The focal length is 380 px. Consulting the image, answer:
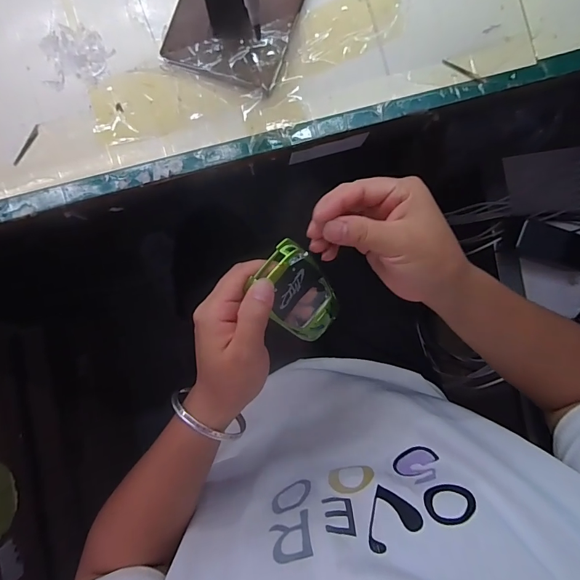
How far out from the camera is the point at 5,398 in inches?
23.35

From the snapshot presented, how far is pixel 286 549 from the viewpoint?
0.244m

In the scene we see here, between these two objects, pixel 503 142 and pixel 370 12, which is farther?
pixel 503 142

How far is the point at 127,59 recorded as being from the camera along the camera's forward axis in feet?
1.098

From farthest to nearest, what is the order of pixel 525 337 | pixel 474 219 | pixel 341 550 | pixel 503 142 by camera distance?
pixel 503 142 > pixel 474 219 > pixel 525 337 > pixel 341 550

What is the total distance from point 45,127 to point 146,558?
1.207 ft

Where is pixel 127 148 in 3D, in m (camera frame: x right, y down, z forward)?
(-0.142, -0.124, 0.332)

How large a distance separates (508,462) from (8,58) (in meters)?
0.520

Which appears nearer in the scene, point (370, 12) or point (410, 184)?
point (410, 184)

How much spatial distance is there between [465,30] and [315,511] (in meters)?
0.421

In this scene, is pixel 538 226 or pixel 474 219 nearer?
pixel 538 226

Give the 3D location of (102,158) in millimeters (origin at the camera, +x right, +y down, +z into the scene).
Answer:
(-165, -115, 333)

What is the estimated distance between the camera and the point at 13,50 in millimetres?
330

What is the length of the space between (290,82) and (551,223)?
517 mm

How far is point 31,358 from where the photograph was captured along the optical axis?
68.0 centimetres

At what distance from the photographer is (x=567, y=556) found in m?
0.209

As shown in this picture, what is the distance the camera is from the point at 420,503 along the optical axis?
26.0 centimetres

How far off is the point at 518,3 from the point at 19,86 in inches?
17.75

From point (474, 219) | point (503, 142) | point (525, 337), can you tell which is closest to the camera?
point (525, 337)

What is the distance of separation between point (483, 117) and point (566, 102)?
14.2 cm

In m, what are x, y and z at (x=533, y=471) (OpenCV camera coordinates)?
(0.167, 0.124, 0.260)

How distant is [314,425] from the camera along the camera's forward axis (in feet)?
1.304

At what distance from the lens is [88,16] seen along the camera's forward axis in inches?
13.13
